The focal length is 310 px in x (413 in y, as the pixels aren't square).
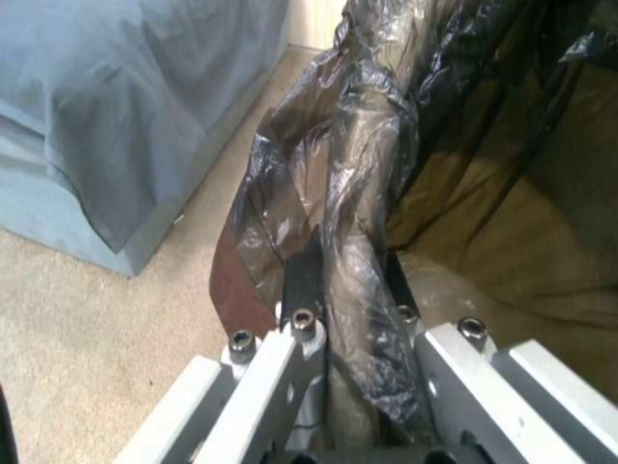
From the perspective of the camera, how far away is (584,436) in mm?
64

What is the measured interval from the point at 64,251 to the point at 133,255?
0.486ft

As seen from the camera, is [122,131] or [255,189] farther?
[122,131]

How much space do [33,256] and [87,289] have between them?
13.2 centimetres

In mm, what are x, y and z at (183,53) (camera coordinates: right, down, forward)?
(-176, -200, 454)

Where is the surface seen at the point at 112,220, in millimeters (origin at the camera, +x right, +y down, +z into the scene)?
(-240, -16, 394)

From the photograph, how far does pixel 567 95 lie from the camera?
6.18 inches

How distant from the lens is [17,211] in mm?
522

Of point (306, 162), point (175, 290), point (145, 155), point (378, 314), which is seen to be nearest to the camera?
point (378, 314)

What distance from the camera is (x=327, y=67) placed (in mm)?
147

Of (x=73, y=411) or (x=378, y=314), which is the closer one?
(x=378, y=314)

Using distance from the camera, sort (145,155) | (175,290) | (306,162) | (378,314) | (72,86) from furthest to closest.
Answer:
1. (175,290)
2. (145,155)
3. (72,86)
4. (306,162)
5. (378,314)

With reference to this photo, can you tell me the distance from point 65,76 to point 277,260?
312mm

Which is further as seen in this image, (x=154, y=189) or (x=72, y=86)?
(x=154, y=189)

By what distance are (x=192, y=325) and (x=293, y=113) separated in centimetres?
40.9

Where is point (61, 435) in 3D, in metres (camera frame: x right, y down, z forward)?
(-0.309, 0.189, 0.402)

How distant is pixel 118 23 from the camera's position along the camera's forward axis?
0.369 metres

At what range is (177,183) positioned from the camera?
1.507 ft

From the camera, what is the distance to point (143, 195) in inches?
16.34

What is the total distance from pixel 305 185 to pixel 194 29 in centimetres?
42.6

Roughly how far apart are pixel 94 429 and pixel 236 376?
0.431 metres

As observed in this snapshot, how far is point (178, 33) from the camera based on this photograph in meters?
0.442

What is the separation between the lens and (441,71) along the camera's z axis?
0.135 m
